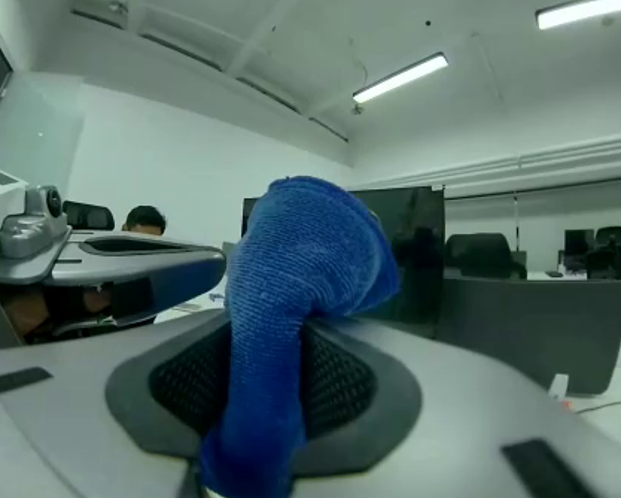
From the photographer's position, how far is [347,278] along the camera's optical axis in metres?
0.109

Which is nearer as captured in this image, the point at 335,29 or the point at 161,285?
the point at 161,285

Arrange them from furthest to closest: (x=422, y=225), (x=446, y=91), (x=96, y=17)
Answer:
(x=446, y=91), (x=96, y=17), (x=422, y=225)

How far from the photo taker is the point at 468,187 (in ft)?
9.599

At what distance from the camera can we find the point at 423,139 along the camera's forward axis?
3125mm

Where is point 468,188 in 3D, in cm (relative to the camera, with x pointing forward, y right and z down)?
(294.8, 230.6, -75.2)

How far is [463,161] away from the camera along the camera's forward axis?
2762 mm

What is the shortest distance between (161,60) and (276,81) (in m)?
1.777

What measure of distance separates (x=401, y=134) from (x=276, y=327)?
4093 millimetres

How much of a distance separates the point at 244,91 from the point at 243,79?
219 millimetres

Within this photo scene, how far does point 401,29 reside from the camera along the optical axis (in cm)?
181.0

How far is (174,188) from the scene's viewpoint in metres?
2.199

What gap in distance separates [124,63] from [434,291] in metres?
3.467

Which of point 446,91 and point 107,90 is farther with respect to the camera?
point 446,91

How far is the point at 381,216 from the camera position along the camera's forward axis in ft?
1.768

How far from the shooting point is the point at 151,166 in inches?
77.61

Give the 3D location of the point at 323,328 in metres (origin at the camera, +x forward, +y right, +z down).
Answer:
(0.094, 0.006, 0.033)

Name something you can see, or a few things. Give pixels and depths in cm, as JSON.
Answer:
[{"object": "blue cloth", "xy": [298, 251], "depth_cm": 10.0}]
